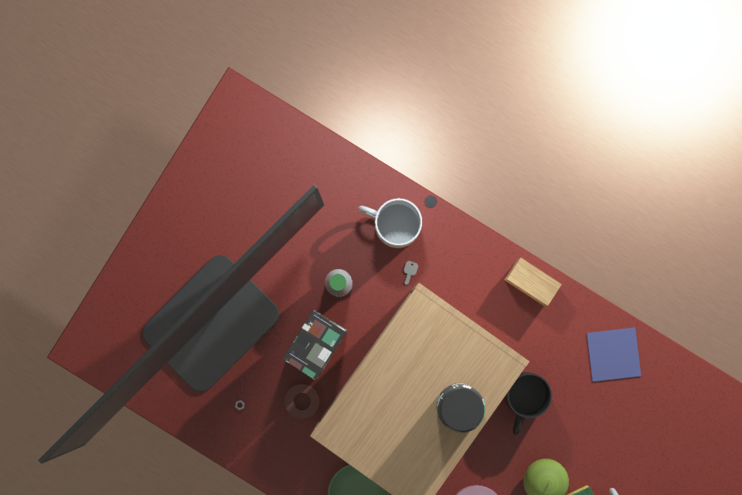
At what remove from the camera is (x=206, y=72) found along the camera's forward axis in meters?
3.693

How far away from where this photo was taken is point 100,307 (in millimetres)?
3045

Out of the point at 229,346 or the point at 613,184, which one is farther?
the point at 613,184

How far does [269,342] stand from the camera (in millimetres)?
3042

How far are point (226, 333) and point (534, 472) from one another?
62.1 cm

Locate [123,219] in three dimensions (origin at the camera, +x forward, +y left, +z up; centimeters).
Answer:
(367.8, 55.8, 6.4)

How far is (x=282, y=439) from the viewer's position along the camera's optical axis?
119.44 inches

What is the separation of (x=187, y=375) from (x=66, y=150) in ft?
2.856

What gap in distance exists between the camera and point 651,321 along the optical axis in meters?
3.667

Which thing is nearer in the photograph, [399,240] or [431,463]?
[431,463]

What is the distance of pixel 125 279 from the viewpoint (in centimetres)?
304.8

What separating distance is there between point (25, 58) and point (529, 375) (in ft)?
4.683

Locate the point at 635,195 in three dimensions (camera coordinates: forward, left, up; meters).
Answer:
(3.680, -0.597, 0.118)

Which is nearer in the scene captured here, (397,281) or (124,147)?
(397,281)

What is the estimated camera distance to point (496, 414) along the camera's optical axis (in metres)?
3.036

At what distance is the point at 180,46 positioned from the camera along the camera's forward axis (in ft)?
12.124

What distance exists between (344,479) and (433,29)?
1159 millimetres
